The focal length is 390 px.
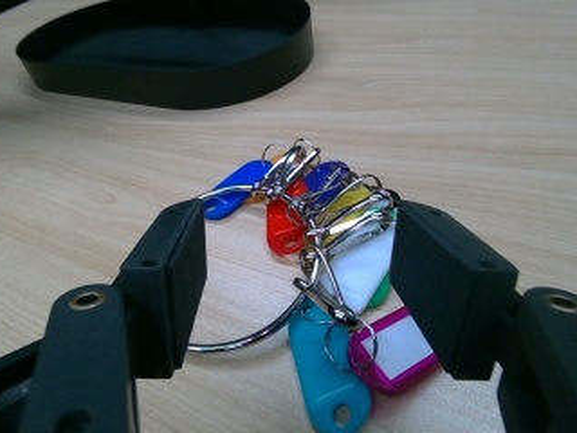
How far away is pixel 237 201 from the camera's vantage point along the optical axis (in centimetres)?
19.7

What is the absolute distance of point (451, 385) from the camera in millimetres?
129

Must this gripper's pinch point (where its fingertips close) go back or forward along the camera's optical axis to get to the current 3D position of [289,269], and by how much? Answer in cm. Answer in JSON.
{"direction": "forward", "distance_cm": 5.7}

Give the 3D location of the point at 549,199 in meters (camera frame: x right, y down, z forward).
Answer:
(0.117, -0.008, 0.182)

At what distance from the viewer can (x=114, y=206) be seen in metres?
0.214

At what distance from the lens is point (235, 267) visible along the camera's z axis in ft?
0.571

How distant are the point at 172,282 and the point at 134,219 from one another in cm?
14.7

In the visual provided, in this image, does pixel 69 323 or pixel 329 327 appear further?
pixel 329 327

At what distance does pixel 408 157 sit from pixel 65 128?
0.246 m

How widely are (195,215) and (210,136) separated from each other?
0.560 feet

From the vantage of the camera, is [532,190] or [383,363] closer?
[383,363]

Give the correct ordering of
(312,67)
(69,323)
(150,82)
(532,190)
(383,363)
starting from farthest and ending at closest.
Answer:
(312,67) → (150,82) → (532,190) → (383,363) → (69,323)

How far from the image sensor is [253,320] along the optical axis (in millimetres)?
154

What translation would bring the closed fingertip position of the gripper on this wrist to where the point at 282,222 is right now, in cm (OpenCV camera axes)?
(-0.6, -0.4, 6.9)

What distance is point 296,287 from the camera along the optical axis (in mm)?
163

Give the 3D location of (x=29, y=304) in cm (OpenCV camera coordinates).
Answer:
(-11.9, 4.0, 17.3)

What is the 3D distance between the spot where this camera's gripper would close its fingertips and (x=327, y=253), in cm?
4.6

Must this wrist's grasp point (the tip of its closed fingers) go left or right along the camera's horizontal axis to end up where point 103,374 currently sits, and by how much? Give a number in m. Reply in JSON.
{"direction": "left", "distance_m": 0.027}

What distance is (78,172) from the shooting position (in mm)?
244

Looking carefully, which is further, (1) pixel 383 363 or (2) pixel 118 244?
(2) pixel 118 244

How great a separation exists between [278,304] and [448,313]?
88mm

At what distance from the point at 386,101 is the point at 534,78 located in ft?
0.305

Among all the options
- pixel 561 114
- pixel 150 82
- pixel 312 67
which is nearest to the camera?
pixel 561 114

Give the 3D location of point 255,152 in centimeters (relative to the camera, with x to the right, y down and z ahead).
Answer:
(-2.0, -3.8, 23.5)

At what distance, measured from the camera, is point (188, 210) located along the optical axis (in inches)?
3.74

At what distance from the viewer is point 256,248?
7.11 inches

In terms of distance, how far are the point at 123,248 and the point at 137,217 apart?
0.071ft
